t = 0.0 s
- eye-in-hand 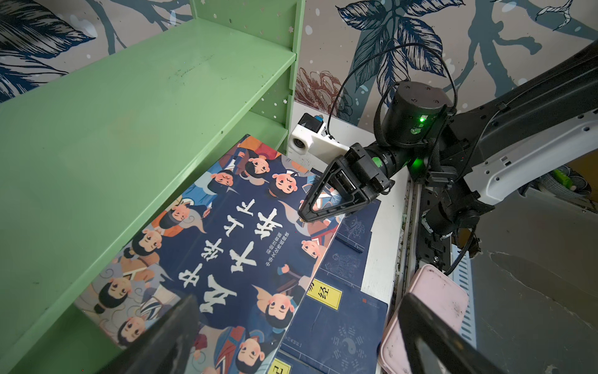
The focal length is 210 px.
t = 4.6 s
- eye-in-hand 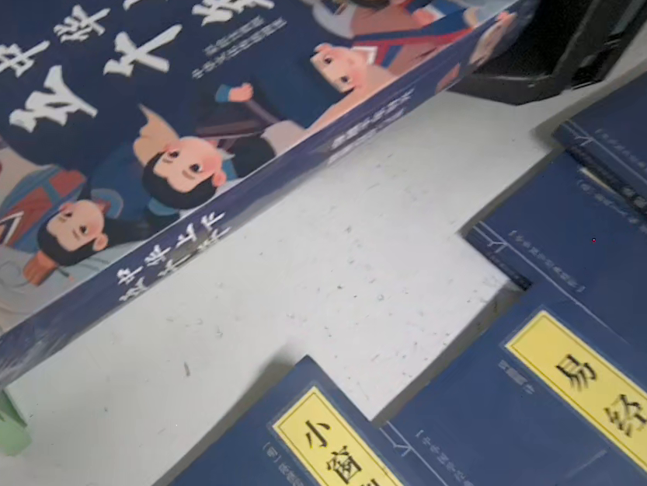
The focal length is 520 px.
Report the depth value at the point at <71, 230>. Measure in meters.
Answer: about 0.156 m
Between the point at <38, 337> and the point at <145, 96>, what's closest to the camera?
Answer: the point at <38, 337>
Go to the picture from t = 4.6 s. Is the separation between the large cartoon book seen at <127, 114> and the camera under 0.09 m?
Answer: no
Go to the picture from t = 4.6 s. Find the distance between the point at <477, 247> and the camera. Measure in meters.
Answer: about 0.368 m
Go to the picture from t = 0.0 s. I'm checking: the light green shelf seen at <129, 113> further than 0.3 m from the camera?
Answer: no
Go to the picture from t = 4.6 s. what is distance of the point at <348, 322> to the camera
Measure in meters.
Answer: about 0.328 m
